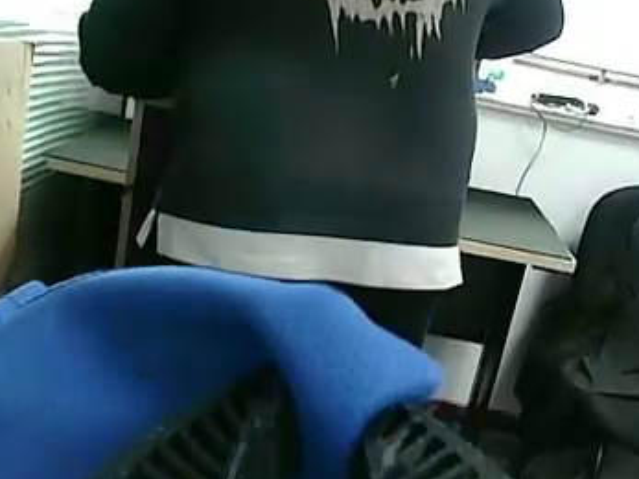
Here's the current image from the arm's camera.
Between pixel (557, 385) and pixel (441, 223), what's the distance (metres)? A rough figure will do. Return JSON.
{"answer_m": 1.3}
Checking: how far is pixel (501, 385) from my camera right now (metres)? A rough figure will do. Return JSON.
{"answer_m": 2.4}
Which is closer to the camera if you compare pixel (557, 385) and pixel (441, 223)? Return JSON.
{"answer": "pixel (441, 223)"}
Order pixel (0, 257) and pixel (385, 295) by distance to the camera: which is closest? Return JSON.
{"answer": "pixel (385, 295)"}
Measure how far pixel (385, 295) and pixel (201, 91) are from each other. [metres] A rough figure will do. Return JSON.
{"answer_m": 0.3}
